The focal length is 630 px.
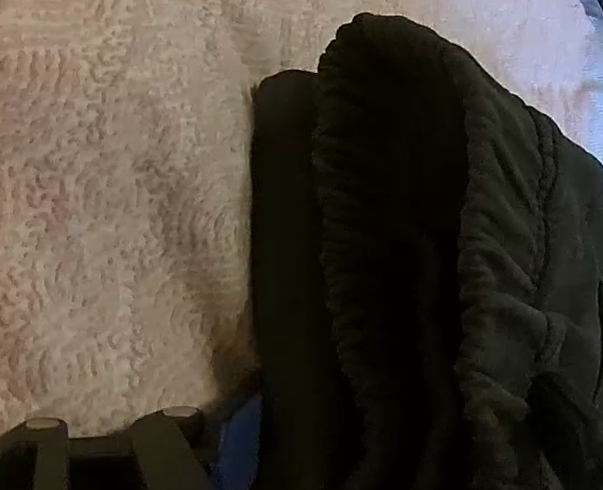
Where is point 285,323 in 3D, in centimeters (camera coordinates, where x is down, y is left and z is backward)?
(1.8, 0.4, -14.7)

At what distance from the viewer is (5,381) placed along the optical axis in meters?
0.10

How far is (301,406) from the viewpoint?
0.14 metres

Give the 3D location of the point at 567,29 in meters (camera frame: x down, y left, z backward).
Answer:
(-0.214, -0.255, -0.556)

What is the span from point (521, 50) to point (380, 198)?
357 millimetres

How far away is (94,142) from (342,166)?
0.192 feet

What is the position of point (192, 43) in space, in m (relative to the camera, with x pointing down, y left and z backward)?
(-0.051, 0.029, -0.157)

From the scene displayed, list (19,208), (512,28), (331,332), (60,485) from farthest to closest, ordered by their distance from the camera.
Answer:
(512,28) > (331,332) > (19,208) > (60,485)

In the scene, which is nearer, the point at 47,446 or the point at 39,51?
the point at 47,446

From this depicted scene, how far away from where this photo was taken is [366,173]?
150 mm

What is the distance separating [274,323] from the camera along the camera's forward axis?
0.15 metres

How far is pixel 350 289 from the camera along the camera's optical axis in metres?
0.14

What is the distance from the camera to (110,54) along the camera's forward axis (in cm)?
13.2

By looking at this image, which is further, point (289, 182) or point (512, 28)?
point (512, 28)

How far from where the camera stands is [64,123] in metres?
0.12

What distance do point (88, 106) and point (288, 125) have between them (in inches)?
2.35

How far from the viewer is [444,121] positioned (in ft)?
0.47

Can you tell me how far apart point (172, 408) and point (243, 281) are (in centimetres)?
3.8

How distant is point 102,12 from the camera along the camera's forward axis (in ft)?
0.43

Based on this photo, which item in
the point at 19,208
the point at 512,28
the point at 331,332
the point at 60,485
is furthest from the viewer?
the point at 512,28

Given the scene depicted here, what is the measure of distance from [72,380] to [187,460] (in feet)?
0.12

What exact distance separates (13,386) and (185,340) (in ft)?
0.15

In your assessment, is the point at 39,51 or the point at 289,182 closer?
the point at 39,51
